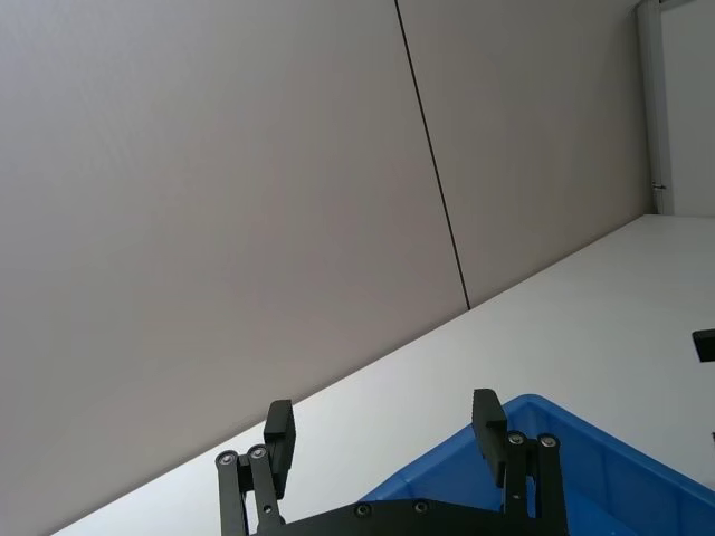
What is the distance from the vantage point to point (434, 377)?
51.8cm

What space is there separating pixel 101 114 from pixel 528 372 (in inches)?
19.96

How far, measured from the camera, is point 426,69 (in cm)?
56.3

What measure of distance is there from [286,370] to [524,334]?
0.300 metres

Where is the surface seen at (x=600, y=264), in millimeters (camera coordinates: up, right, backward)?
(-4, 369, -670)

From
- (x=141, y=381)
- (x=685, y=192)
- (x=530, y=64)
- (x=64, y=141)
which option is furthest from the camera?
(x=685, y=192)

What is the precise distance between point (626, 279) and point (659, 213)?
26.8 centimetres

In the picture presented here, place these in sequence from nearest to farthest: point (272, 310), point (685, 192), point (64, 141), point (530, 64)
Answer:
point (64, 141), point (272, 310), point (530, 64), point (685, 192)

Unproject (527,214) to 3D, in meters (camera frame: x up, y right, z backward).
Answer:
(0.071, 0.260, -0.678)

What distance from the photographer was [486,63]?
0.598m

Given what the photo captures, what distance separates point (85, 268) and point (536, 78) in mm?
629

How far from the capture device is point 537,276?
2.271 ft

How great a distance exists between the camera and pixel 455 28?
0.570 m

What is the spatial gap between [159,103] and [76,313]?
0.721 feet

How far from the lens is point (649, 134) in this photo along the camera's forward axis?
74.6cm

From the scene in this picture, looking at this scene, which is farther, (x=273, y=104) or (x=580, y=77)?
(x=580, y=77)

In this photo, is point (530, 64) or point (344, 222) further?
point (530, 64)

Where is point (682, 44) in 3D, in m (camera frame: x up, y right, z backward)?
(0.326, 0.484, -0.655)

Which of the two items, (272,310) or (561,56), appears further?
(561,56)

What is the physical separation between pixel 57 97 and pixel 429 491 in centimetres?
45.3

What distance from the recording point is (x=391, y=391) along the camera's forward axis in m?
0.515

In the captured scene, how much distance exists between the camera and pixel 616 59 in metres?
0.700

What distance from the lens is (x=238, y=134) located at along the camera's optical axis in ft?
1.545
